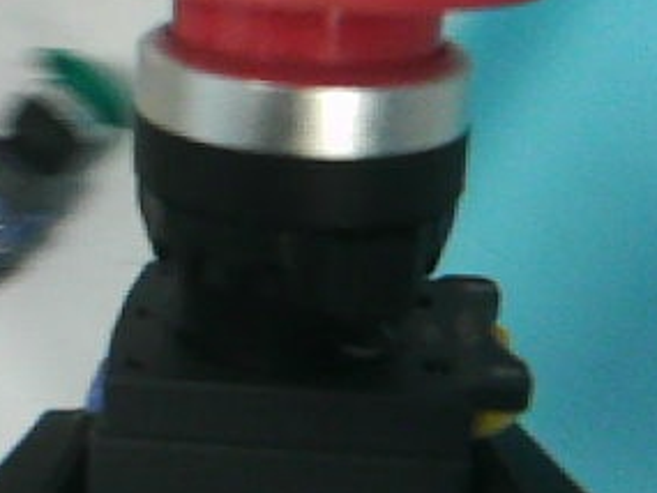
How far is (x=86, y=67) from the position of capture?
352 millimetres

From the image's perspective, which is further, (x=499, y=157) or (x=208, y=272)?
(x=499, y=157)

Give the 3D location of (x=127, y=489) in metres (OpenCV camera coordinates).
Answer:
(-0.016, 0.020, 0.091)

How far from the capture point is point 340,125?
8.1cm

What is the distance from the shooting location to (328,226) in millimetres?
84

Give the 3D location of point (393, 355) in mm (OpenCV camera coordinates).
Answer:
(5, 9, 96)

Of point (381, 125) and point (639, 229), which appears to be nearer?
point (381, 125)

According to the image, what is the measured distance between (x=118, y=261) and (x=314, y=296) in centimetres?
28.7

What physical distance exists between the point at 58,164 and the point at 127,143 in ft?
0.12

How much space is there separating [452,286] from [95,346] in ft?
0.86

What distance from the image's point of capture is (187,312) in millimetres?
91

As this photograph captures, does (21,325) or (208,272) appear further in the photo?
(21,325)

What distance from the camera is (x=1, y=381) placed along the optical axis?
349mm

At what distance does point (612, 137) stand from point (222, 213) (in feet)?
1.09

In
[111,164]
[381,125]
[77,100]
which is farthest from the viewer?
[111,164]

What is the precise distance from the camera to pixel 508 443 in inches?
4.19

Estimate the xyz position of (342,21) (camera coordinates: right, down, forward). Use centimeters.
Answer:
(0.1, -1.6, 8.1)

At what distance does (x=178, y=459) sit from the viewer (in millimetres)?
90

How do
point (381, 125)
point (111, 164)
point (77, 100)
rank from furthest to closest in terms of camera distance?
point (111, 164) > point (77, 100) > point (381, 125)

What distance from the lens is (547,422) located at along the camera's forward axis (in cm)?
36.0

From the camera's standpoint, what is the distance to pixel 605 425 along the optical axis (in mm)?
362
